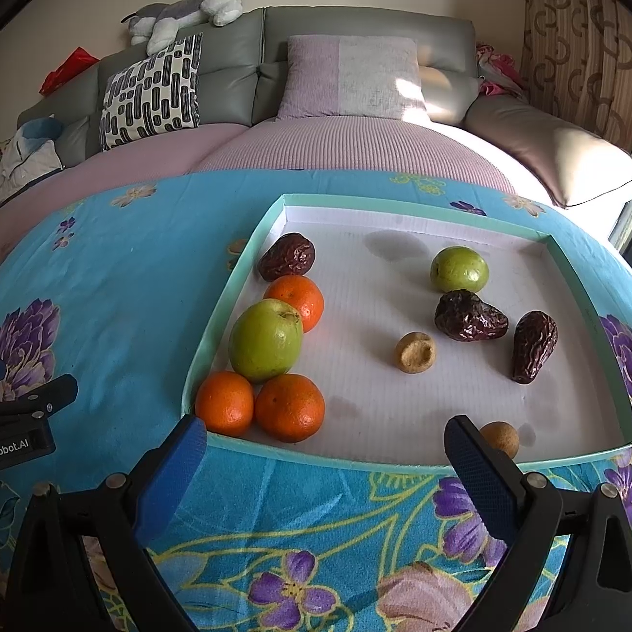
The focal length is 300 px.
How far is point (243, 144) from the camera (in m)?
0.503
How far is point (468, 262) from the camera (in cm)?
19.6
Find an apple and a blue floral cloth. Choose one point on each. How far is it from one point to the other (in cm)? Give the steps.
Apple: at (265, 339), depth ≈ 14.7 cm
Blue floral cloth: at (120, 272), depth ≈ 25.5 cm
Gap across the image ≈ 19.5 cm
Depth gap = 25.5 − 14.7 = 10.8 cm
Total distance = √(gap across the image² + depth gap²) = √(19.5² + 10.8²) = 22.3 cm
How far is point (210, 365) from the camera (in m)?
0.171
